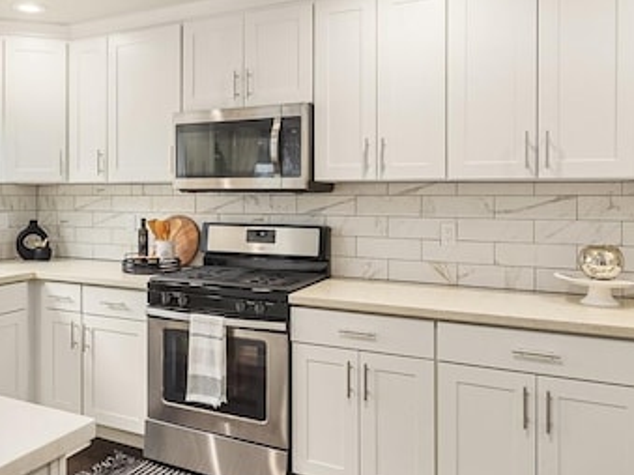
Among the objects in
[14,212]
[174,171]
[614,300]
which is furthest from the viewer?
[14,212]

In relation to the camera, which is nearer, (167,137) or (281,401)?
(281,401)

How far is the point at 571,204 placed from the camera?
310 centimetres

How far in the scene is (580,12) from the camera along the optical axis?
111 inches

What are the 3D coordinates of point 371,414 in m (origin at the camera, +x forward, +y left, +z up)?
(2.76, -0.22, -0.75)

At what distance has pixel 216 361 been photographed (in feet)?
9.69

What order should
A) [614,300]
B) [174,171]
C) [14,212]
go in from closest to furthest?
1. [614,300]
2. [174,171]
3. [14,212]

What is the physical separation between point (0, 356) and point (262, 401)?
1.51 m

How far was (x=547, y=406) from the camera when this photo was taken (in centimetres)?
250

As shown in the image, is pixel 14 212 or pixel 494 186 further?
pixel 14 212

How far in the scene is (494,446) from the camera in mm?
2587

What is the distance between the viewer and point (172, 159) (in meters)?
3.49

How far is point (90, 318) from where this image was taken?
11.0 feet

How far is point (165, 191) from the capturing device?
3913 millimetres

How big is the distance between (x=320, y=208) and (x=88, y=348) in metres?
1.49

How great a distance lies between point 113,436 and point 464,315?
2.04 meters

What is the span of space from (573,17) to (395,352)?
1519 mm

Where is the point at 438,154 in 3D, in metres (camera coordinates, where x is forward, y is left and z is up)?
(3.02, -0.52, 0.37)

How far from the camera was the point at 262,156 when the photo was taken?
3.27 m

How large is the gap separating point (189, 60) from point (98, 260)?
150 centimetres

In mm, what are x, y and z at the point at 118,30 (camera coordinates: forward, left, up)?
(3669, 1163, 1213)

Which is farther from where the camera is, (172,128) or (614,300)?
(172,128)

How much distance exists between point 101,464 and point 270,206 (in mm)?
1647
